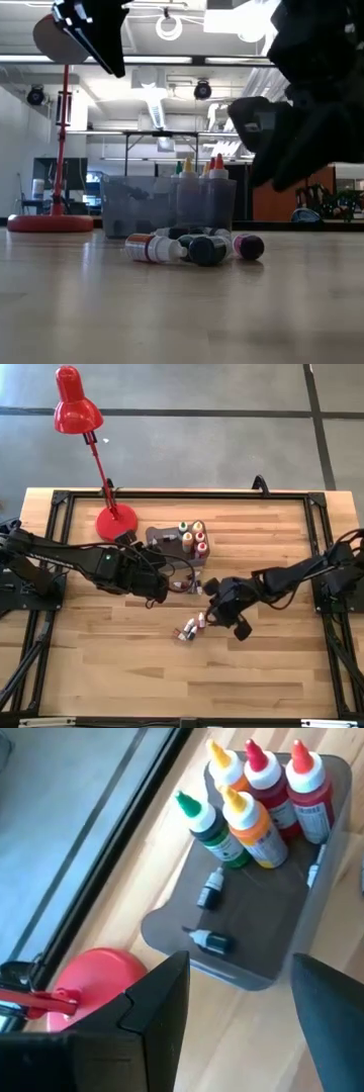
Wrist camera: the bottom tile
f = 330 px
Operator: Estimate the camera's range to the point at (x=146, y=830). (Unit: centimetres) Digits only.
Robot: 44.9
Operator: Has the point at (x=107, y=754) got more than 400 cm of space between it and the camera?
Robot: no
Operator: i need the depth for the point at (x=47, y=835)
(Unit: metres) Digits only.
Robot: 2.112
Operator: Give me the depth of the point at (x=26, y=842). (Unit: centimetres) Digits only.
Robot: 221.0
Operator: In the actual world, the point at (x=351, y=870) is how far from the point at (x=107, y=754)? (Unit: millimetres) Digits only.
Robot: 2036
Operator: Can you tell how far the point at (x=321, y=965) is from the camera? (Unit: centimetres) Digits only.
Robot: 9.2
